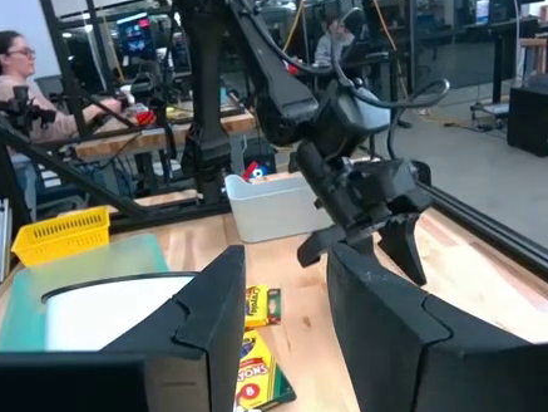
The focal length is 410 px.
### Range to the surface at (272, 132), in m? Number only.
0.517

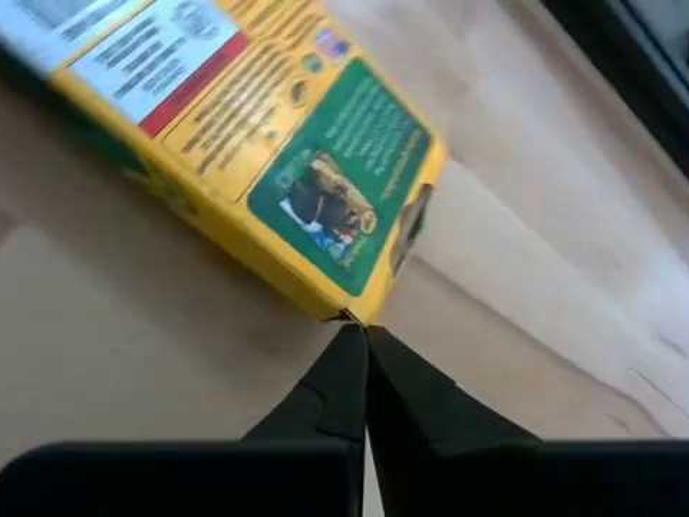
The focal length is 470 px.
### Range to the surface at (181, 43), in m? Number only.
0.097

